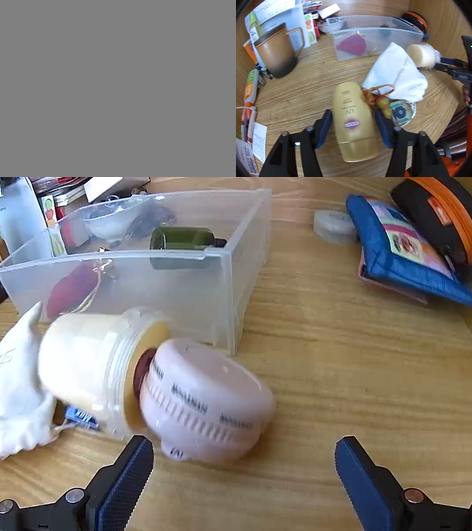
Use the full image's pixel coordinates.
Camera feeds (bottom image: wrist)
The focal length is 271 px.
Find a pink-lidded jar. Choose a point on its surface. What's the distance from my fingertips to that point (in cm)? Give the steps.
Where the fingertips would meet: pixel (244, 445), depth ≈ 12.9 cm
Pink-lidded jar: pixel (158, 386), depth ≈ 10.2 cm
Ahead = object depth − fingertip depth = 10.2 − 12.9 = -2.7 cm
Right of the fingertips ≈ -3.4 cm
Down from the fingertips ≈ -3.0 cm
Straight-line distance = √(ahead² + right² + down²) = √((-2.7)² + (-3.4)² + (-3.0)²) = 5.3 cm
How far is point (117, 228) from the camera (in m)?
0.297
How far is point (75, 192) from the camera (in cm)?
26.8
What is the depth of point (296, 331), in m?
0.203
